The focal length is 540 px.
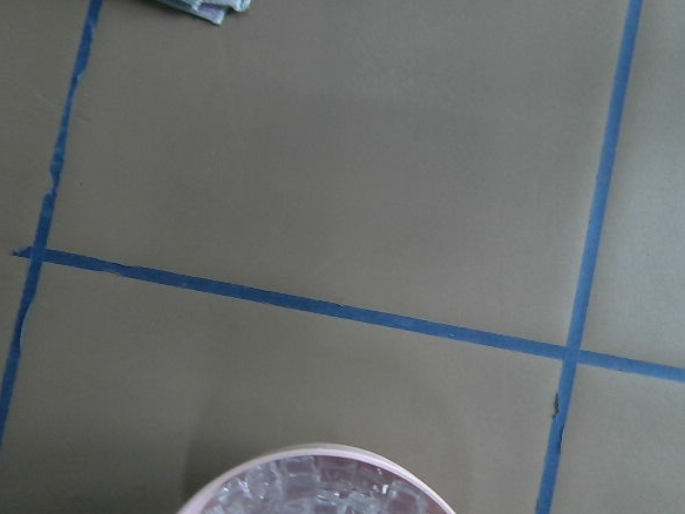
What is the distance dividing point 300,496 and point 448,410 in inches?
4.86

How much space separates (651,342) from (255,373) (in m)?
0.292

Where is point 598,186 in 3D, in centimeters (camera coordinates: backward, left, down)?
(-40.3, -18.9, -5.3)

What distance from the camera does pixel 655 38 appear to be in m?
0.406

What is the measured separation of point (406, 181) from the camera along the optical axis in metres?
0.405

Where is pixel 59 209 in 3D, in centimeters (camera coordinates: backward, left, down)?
(-40.9, 21.5, -3.6)

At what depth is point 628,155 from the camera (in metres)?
0.403

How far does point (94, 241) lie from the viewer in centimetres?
40.7

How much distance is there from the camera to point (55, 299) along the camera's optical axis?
40.6cm

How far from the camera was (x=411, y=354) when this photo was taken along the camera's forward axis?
401mm

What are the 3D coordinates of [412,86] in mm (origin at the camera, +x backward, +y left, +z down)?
(-408, -52, -128)

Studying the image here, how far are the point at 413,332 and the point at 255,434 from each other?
5.47 inches

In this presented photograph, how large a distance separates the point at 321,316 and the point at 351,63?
19.1 cm

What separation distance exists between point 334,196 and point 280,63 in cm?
10.9

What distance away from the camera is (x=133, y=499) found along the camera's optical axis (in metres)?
0.399

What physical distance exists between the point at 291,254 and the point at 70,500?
0.805 feet

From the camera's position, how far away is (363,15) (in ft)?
1.347

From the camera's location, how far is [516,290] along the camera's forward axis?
40.1 cm
